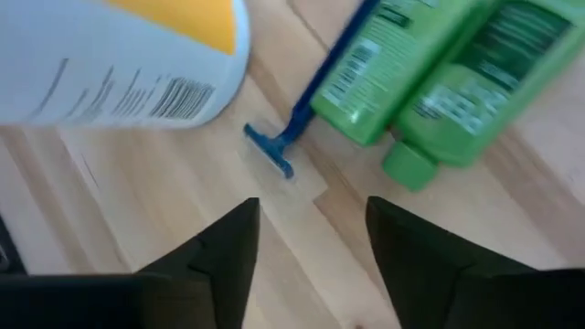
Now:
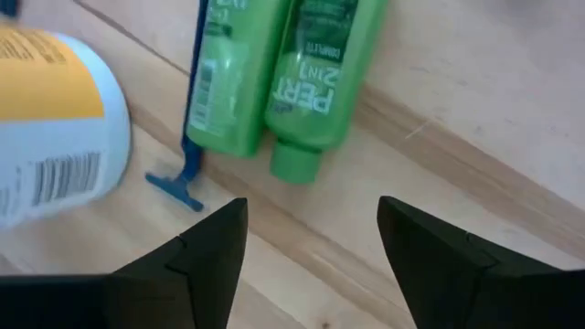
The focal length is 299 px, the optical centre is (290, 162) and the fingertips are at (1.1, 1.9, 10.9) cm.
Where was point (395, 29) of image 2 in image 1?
[564, 79]
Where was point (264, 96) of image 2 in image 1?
[407, 95]
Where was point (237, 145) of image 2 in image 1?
[362, 131]
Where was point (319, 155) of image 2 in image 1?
[436, 168]
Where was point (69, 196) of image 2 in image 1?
[172, 118]
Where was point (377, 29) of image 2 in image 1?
[556, 73]
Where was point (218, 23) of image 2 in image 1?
[399, 12]
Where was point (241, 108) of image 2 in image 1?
[384, 98]
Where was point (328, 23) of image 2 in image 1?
[518, 50]
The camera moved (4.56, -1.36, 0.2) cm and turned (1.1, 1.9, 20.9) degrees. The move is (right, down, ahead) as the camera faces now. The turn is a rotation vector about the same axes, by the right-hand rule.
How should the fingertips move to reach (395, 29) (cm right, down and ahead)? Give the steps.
Match in image 1: (564, 79)
Lens distortion: small
With the camera's turn undone = (564, 79) rotated by (-1.1, -1.9, -20.9) degrees = (500, 0)
Shift in x = 500 - 395 = 105 px
Pixels from centre = 500 - 290 = 210 px
Depth = (focal length · move right - pixels from centre · move ahead) / shift = (299 · 4.56 - 210 · 0.2) / 105 = (1363.44 - 42) / 105 = 1321.44 / 105 = 12.6 cm
Right of the camera = (x - centre x) · depth / focal length = (395 - 290) · 12.6 / 299 = 4.4 cm
Down from the camera = (y - centre y) · depth / focal length = (29 - 162) · 12.6 / 299 = -5.6 cm
From the fingertips = (right, down, depth) - fingertips = (4.4, -5.6, 12.6) - (1.1, 1.9, 10.9) = (3.3, -7.5, 1.7) cm
If I closed now, would that point be between the fingertips? no
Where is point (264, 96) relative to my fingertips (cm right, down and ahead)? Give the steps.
Match in image 1: (407, 95)
Lens distortion: small
With the camera's turn undone = (407, 95) rotated by (-1.1, -1.9, -20.9) degrees = (365, 67)
Shift in x = 365 - 264 = 101 px
Pixels from centre = 365 - 290 = 75 px
Depth = (focal length · move right - pixels from centre · move ahead) / shift = (299 · 4.56 - 75 · 0.2) / 101 = (1363.44 - 15) / 101 = 1348.44 / 101 = 13.4 cm
Right of the camera = (x - centre x) · depth / focal length = (264 - 290) · 13.4 / 299 = -1.2 cm
Down from the camera = (y - centre y) · depth / focal length = (96 - 162) · 13.4 / 299 = -3.0 cm
From the fingertips = (right, down, depth) - fingertips = (-1.2, -3.0, 13.4) - (1.1, 1.9, 10.9) = (-2.3, -4.9, 2.5) cm
If I closed now, would that point be between the fingertips? no
